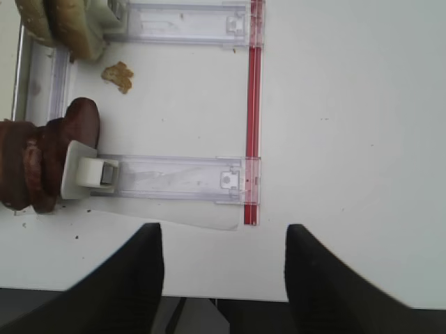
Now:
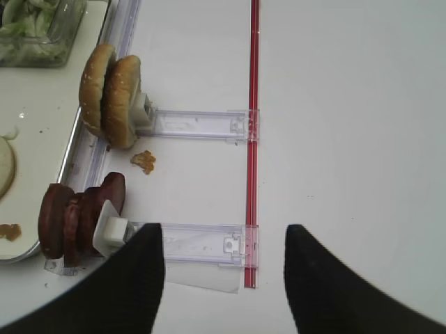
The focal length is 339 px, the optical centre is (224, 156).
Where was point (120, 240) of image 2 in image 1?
[98, 185]
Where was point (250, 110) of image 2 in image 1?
[253, 2]
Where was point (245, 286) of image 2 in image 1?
[245, 223]
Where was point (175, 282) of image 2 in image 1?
[167, 220]
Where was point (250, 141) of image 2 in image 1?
[252, 47]
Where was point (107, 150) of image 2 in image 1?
[71, 62]
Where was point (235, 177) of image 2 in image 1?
[234, 96]
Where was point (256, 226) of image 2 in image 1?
[258, 158]
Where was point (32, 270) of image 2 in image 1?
[5, 210]
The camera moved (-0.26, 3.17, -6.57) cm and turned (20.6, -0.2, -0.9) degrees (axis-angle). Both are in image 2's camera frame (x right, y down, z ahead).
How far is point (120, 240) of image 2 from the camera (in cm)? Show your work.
Same point in image 1: (98, 185)
Lens distortion: small
With the camera's turn undone = (98, 185) rotated by (-20.6, 0.2, 0.9) degrees = (85, 315)
Parallax in y = 315 - 240 = 75 px
Pixels from centre = 315 - 156 = 159 px
Depth = (focal length * move down - pixels from centre * move ahead) / parallax = (339 * 3.17 - 159 * (-6.57)) / 75 = (1074.63 - (-1044.63)) / 75 = 2119.26 / 75 = 28.3 cm
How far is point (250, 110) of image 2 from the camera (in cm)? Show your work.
Same point in image 1: (253, 2)
Lens distortion: small
With the camera's turn undone = (253, 2) rotated by (-20.6, 0.2, 0.9) degrees = (253, 134)
Parallax in y = 134 - 110 = 24 px
Pixels from centre = 134 - 156 = -22 px
Depth = (focal length * move down - pixels from centre * move ahead) / parallax = (339 * 3.17 - (-22) * (-6.57)) / 24 = (1074.63 - 144.54) / 24 = 930.09 / 24 = 38.8 cm
